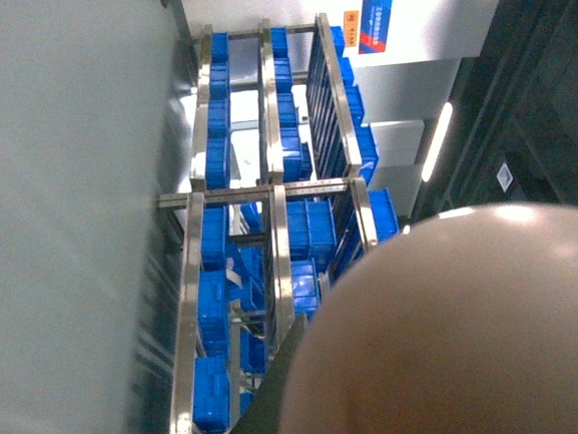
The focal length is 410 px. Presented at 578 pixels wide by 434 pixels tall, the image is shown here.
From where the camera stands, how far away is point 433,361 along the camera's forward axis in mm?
61

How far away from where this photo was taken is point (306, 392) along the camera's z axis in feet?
0.250

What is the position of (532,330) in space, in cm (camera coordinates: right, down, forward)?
(3.7, 1.7, 5.9)

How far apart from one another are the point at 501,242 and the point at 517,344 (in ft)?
0.061

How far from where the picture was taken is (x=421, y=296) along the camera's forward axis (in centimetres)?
6.8

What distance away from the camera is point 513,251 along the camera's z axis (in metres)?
0.068

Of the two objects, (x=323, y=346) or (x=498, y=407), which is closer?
(x=498, y=407)

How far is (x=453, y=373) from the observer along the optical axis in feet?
0.194

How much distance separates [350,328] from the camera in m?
0.073

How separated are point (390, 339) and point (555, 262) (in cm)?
3.0

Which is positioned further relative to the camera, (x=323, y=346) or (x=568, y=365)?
(x=323, y=346)

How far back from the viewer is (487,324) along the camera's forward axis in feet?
0.201

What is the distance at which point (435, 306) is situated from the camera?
66 millimetres

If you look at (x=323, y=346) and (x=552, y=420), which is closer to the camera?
(x=552, y=420)

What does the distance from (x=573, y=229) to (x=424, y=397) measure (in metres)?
0.040

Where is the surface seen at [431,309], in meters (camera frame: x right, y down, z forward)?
(0.024, 0.015, 0.066)

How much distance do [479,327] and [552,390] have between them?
1.2 centimetres

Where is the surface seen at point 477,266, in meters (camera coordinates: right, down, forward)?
(0.032, 0.008, 0.068)

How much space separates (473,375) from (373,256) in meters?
0.031

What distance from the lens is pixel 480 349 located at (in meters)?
0.060
